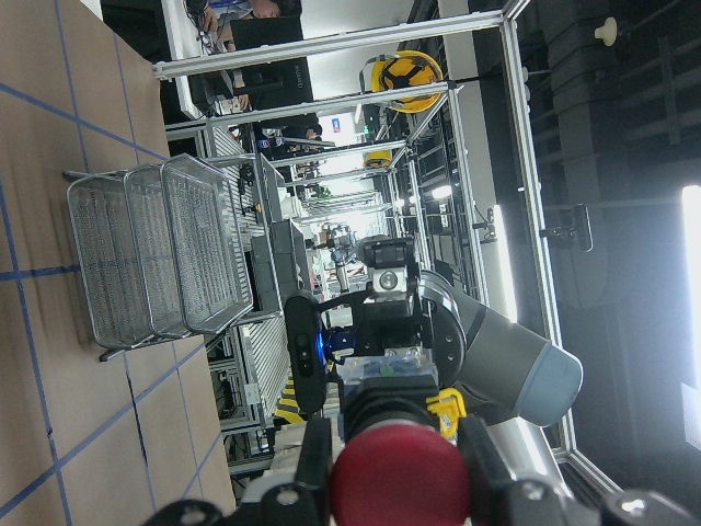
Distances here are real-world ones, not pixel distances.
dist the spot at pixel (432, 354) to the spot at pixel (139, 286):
595 mm
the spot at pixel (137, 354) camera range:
912 mm
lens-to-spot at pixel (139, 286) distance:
775 mm
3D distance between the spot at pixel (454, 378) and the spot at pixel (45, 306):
566 mm
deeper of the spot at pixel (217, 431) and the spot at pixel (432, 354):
the spot at pixel (217, 431)
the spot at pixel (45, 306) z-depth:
653 mm
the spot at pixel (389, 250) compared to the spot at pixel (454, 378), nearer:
the spot at pixel (389, 250)
